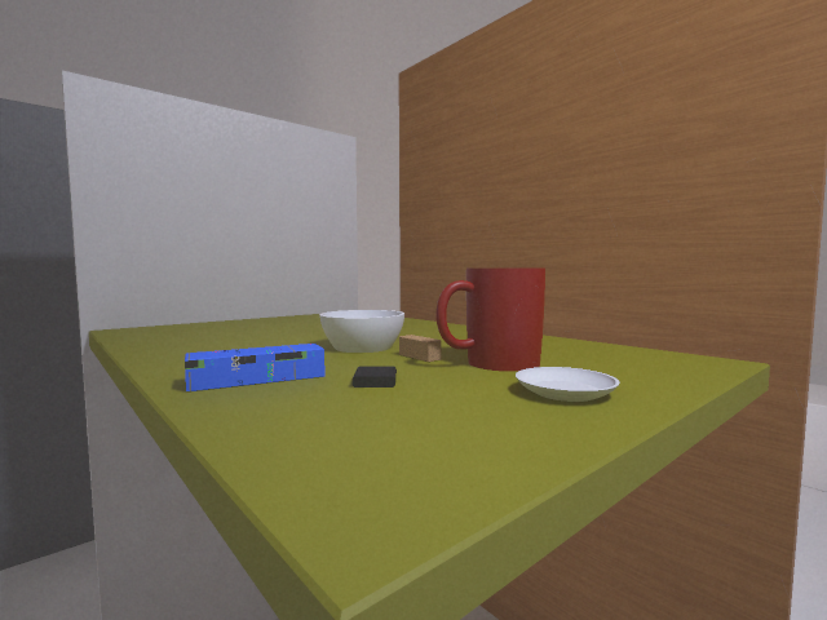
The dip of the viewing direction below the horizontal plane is 5°.
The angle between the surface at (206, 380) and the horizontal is 90°.
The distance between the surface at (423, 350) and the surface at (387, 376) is 11 cm.
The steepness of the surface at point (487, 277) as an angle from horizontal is 90°.
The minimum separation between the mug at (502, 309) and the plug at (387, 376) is 6 cm.
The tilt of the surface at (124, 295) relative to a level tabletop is 90°.
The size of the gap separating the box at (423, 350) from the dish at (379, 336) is 2 cm.
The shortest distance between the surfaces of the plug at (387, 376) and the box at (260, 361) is 3 cm.
